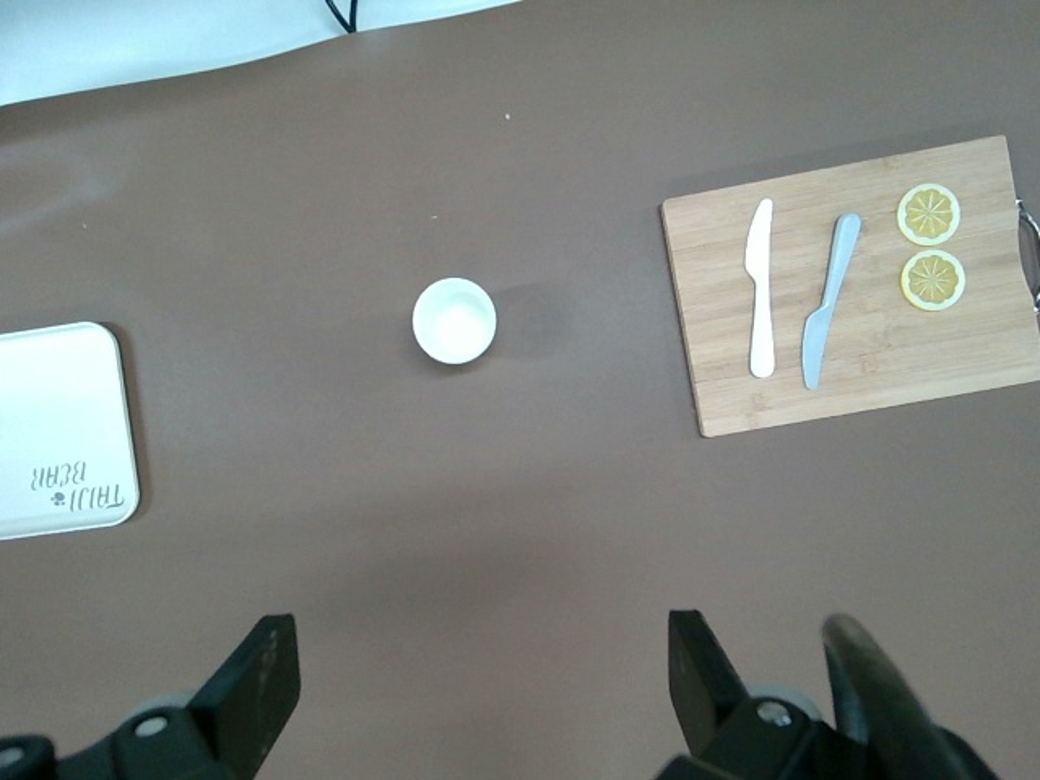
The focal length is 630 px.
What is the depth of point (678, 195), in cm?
63.0
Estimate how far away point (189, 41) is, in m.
0.659
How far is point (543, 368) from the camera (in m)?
0.642
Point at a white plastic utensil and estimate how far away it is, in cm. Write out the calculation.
Location: (756, 255)
Endpoints: (758, 207), (760, 377)
Size in the image = √((760 − 758)² + (377 − 207)²) = 170 px
True size ≈ 16.6 cm
Depth = focal length × true size ÷ size in the image = 630 × 16.6 ÷ 170 = 61.5 cm
